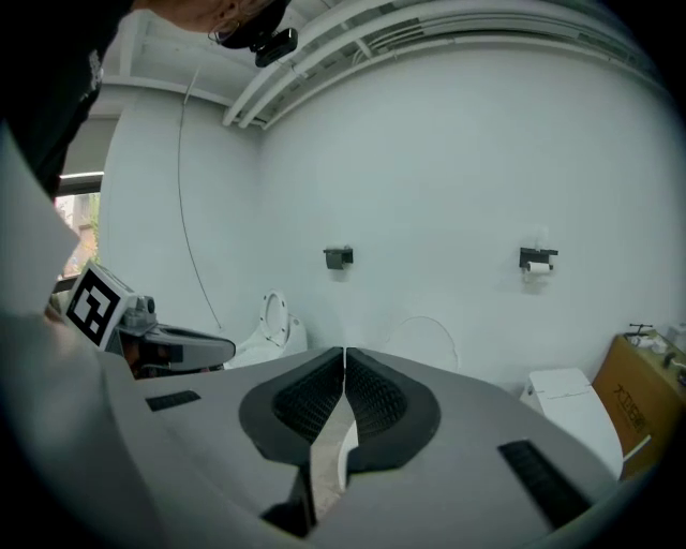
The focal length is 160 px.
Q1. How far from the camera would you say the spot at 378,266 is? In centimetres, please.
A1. 100.4 centimetres.

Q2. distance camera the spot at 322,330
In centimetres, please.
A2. 136.0 centimetres.

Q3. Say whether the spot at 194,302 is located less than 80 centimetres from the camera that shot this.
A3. No.

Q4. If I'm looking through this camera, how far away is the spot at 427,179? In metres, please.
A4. 0.764 metres.

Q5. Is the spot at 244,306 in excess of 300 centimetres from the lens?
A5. No.

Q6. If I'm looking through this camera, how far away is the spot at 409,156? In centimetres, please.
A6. 78.5 centimetres.

